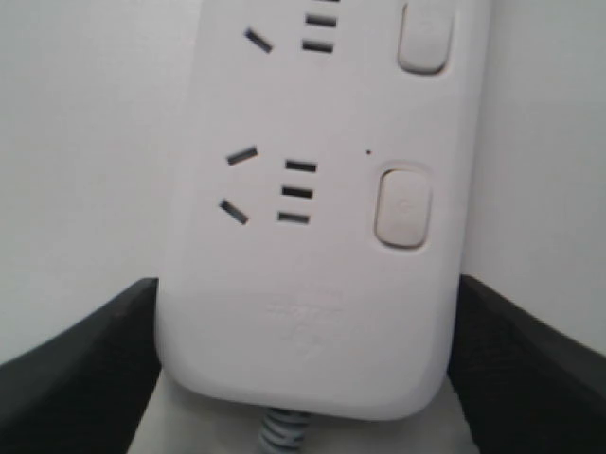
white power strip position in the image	(322, 113)
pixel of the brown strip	can't see any brown strip
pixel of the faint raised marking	(305, 317)
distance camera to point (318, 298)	4.3 inches
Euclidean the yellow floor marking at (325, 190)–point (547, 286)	no yellow floor marking in view
